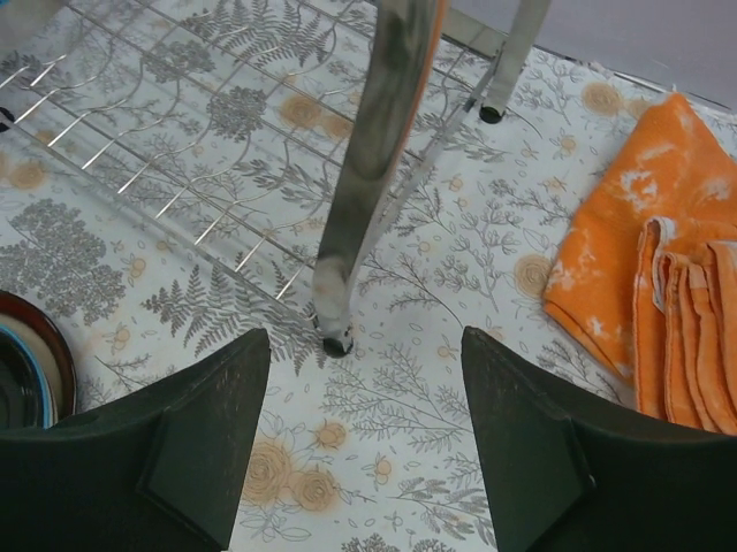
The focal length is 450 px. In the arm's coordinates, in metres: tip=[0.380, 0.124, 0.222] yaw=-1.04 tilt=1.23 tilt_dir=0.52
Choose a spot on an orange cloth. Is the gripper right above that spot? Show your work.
Orange cloth: pixel (643, 276)
Spot straight below the gripper: (364, 403)
Gap right in the picture ≈ 0.207 m
Gap up in the picture ≈ 0.087 m
Picture right, in the arm's axes = (cos(yaw), sin(yaw)) = (cos(-1.04), sin(-1.04)) = (0.506, -0.862)
Picture up, in the arm's axes = (-sin(yaw), cos(yaw)) = (0.862, 0.506)
Move = gap right × picture right + gap up × picture up = 0.207 × (0.506, -0.862) + 0.087 × (0.862, 0.506) = (0.180, -0.134) m
Target = tip + move = (0.380, 0.124) + (0.180, -0.134) = (0.560, -0.010) m
Distance to move = √(0.180² + (-0.134)²) = 0.224 m
Lined up (within 0.02 m)? 0.224 ≥ 0.02, so no
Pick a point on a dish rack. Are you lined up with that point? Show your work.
Dish rack: pixel (203, 114)
Spot straight below the gripper: (364, 403)
Gap right in the picture ≈ -0.154 m
Gap up in the picture ≈ 0.262 m
Picture right, in the arm's axes = (cos(yaw), sin(yaw)) = (cos(-1.04), sin(-1.04)) = (0.506, -0.862)
Picture up, in the arm's axes = (-sin(yaw), cos(yaw)) = (0.862, 0.506)
Move = gap right × picture right + gap up × picture up = -0.154 × (0.506, -0.862) + 0.262 × (0.862, 0.506) = (0.148, 0.265) m
Target = tip + move = (0.380, 0.124) + (0.148, 0.265) = (0.528, 0.389) m
Distance to move = √(0.148² + 0.265²) = 0.304 m
Lined up (within 0.02 m)? 0.304 ≥ 0.02, so no
